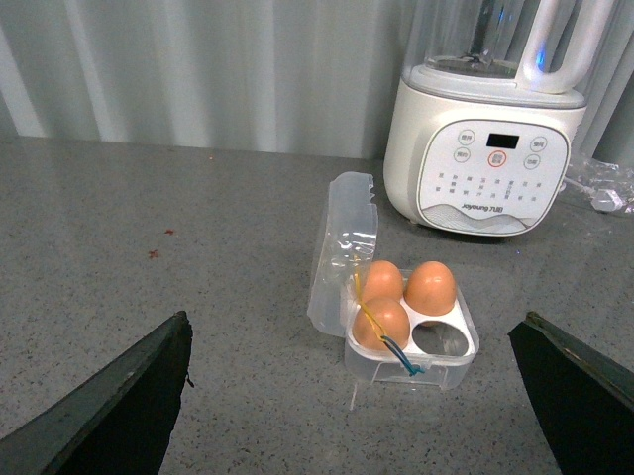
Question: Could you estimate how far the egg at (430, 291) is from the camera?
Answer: I'd estimate 12.4 in.

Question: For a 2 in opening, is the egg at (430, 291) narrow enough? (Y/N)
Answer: Y.

